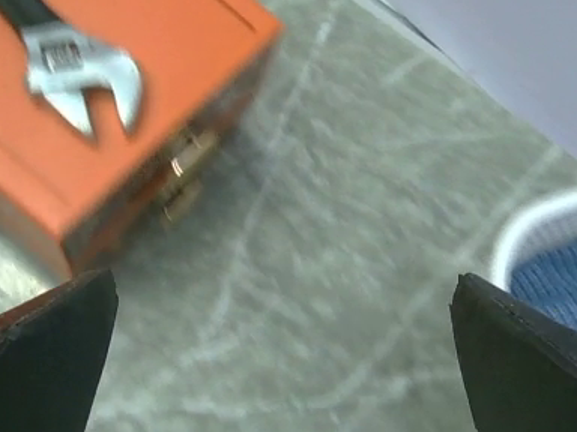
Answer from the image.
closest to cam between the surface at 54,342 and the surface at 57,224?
In this photo, of the surface at 54,342 and the surface at 57,224, the one closer to the camera is the surface at 54,342.
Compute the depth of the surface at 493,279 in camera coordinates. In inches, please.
From the viewpoint of this photo, the surface at 493,279 is 14.8 inches away.
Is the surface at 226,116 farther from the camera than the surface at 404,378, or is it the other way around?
Of the surface at 226,116 and the surface at 404,378, the camera is farther from the surface at 404,378.
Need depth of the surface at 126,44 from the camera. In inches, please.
As far as I can tell, the surface at 126,44 is 11.5 inches from the camera.
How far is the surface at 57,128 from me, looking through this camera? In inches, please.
The camera is separated from the surface at 57,128 by 10.7 inches.
